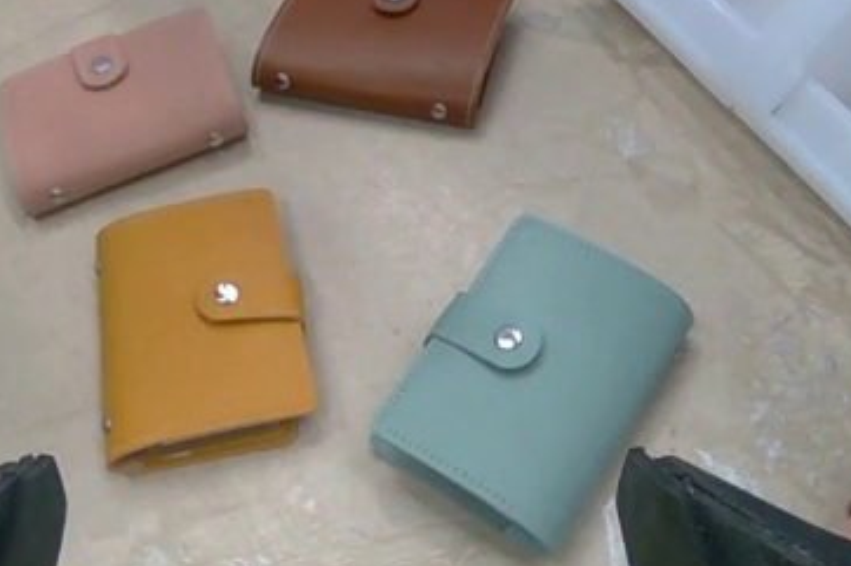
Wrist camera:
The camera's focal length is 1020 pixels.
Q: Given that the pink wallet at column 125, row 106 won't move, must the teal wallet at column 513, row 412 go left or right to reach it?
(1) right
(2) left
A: 2
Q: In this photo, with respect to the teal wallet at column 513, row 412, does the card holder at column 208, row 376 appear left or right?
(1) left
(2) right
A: 1
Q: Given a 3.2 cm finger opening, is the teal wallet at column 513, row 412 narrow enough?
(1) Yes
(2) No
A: 2
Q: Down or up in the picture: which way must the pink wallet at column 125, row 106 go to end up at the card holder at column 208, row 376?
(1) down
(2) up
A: 1
